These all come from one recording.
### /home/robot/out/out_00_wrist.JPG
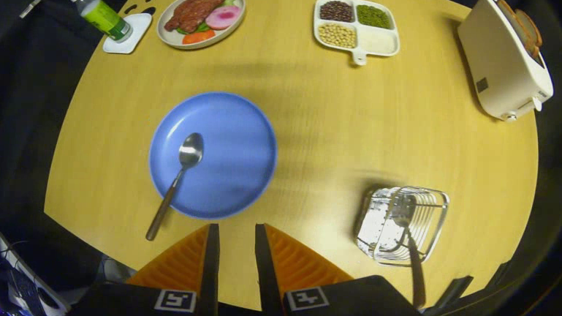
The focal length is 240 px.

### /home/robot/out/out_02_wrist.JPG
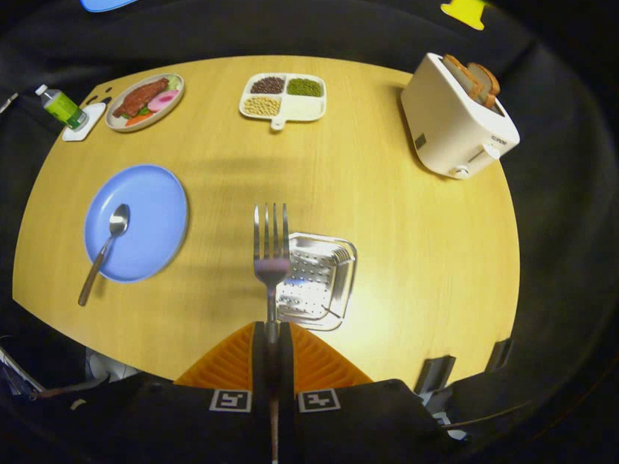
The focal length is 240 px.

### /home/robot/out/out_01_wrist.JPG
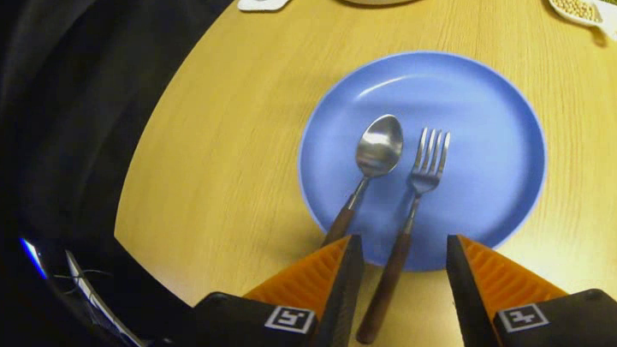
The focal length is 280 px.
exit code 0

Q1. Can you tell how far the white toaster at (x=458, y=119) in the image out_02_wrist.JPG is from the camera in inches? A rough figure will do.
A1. 10 inches, roughly.

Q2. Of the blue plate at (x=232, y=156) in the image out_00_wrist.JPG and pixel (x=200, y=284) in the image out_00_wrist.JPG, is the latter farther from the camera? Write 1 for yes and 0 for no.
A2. 0

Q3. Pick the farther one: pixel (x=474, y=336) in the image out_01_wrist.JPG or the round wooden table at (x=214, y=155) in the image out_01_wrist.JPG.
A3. Farther: the round wooden table at (x=214, y=155) in the image out_01_wrist.JPG

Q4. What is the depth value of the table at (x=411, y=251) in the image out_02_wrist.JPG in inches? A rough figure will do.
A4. The table at (x=411, y=251) in the image out_02_wrist.JPG sits about 13 inches away.

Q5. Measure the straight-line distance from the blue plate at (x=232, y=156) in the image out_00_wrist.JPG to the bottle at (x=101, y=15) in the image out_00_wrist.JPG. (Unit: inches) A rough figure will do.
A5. Just about 19 inches.

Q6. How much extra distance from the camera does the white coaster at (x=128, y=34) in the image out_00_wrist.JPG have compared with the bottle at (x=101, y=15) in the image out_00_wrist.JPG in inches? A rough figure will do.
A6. Estimated 4 inches.

